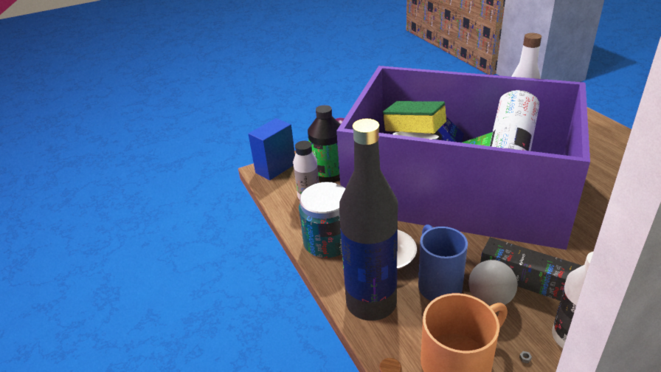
* **estimated 3D distance, the jar at pixel <322, 219> to the bottle at pixel <305, 167>:** 15.7cm
* **estimated 3D distance, the ball at pixel <493, 283> to the spot at pixel <312, 157>:** 38.7cm
* **estimated 3D distance, the spot at pixel <290, 143> to the spot at pixel <262, 359>:** 76.4cm
* **estimated 3D distance, the spot at pixel <331, 245> to the spot at pixel <125, 293>:** 119.3cm
* **estimated 3D distance, the spot at pixel <284, 282> to the spot at pixel <145, 175>:** 95.7cm
